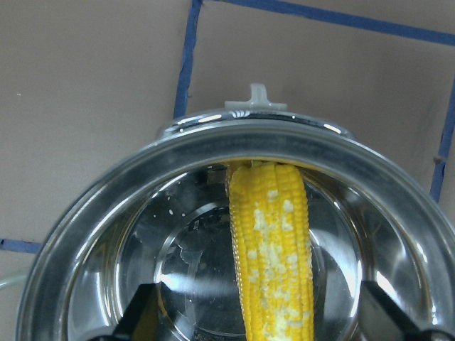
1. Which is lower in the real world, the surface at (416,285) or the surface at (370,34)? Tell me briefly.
The surface at (370,34) is lower.
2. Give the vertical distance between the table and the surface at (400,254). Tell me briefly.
Its height is 10.5 cm.
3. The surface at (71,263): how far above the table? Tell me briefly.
It's 12.7 cm up.
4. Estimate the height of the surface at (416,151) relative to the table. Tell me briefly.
Its height is 0.0 cm.
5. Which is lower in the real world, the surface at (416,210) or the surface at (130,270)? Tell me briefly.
It's the surface at (130,270).
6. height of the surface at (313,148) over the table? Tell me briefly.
Its height is 12.9 cm.
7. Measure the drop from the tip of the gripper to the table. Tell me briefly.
I'd estimate 13.4 cm.
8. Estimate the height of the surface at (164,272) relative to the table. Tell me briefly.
It's 4.0 cm up.
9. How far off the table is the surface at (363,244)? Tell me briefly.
It's 6.5 cm up.
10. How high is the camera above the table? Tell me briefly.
The camera is at 28.7 cm.
